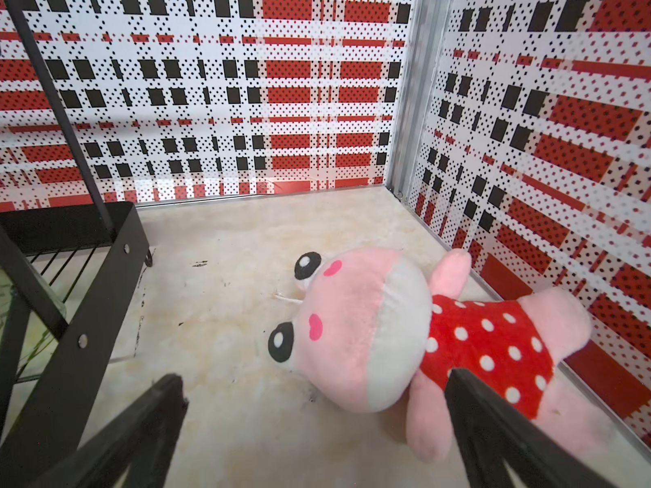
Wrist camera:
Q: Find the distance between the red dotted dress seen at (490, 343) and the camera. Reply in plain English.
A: From the viewpoint of this photo, the red dotted dress seen at (490, 343) is 183 millimetres away.
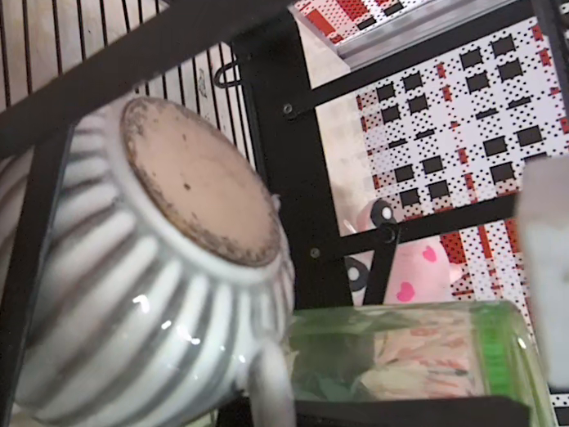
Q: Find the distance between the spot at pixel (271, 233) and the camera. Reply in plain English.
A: From the viewpoint of this photo, the spot at pixel (271, 233) is 179 millimetres away.
